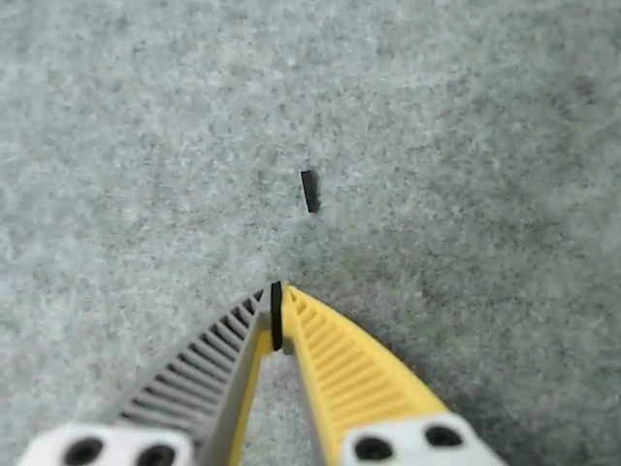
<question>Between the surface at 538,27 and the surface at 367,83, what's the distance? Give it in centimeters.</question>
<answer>About 6.1 cm.</answer>
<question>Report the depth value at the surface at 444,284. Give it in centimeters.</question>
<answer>About 15.0 cm.</answer>
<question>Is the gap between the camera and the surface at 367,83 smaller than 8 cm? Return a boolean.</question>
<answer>False</answer>
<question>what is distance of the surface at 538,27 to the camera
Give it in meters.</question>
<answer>About 0.152 m.</answer>
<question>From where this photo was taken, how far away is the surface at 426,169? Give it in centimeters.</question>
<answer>About 15.2 cm.</answer>
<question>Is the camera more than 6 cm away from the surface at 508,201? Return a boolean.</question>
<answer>True</answer>
